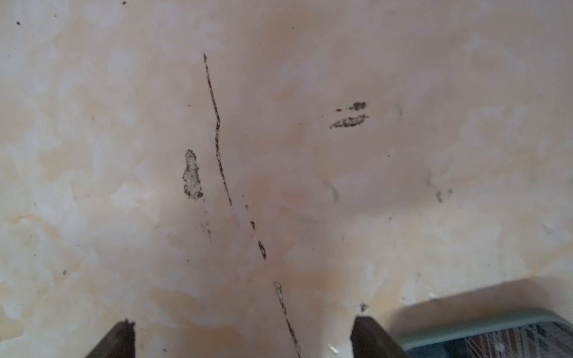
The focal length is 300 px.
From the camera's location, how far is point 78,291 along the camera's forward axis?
14.3 centimetres

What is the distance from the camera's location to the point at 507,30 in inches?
5.07

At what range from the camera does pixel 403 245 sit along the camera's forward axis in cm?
13.8

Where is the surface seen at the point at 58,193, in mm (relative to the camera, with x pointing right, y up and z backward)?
(-118, -7, -138)

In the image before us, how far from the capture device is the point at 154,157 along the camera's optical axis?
0.135 metres

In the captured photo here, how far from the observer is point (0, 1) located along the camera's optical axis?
128 millimetres

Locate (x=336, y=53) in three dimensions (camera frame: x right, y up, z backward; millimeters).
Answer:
(20, 50, -130)

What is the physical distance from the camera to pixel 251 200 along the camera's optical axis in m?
0.137

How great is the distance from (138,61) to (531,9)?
162mm

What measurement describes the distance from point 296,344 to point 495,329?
8.0 cm

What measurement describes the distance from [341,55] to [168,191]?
97mm

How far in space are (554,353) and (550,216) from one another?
0.049m

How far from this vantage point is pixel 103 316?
14.4 cm

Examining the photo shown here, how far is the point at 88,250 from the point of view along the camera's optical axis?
14.1 cm

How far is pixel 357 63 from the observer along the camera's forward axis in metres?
0.130

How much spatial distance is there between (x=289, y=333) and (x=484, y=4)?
153 mm

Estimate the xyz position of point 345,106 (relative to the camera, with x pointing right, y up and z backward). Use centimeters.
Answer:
(2.4, 2.9, -13.2)

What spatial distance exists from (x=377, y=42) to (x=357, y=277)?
0.312 feet
